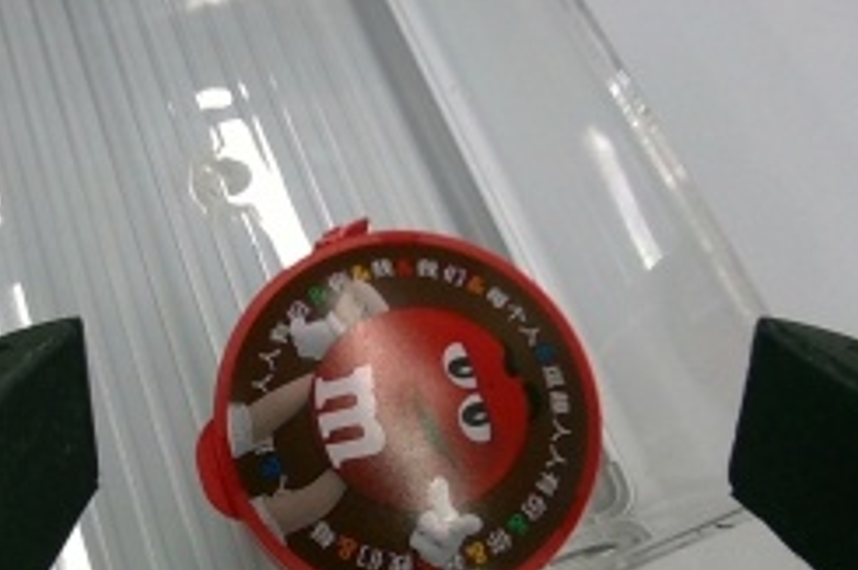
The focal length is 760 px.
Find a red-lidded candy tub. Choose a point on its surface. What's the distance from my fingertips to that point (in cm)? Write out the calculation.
Where the fingertips would meet: at (409, 347), depth ≈ 11.2 cm
Red-lidded candy tub: at (407, 435), depth ≈ 12.0 cm
Forward = object depth − fingertip depth = 12.0 − 11.2 = 0.8 cm
Right of the fingertips ≈ 0.1 cm
Down from the fingertips ≈ 1.4 cm
Straight-line distance = √(forward² + right² + down²) = √(0.8² + 0.1² + 1.4²) = 1.6 cm
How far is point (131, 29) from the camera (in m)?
0.241
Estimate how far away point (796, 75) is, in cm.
25.9
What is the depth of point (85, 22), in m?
0.240
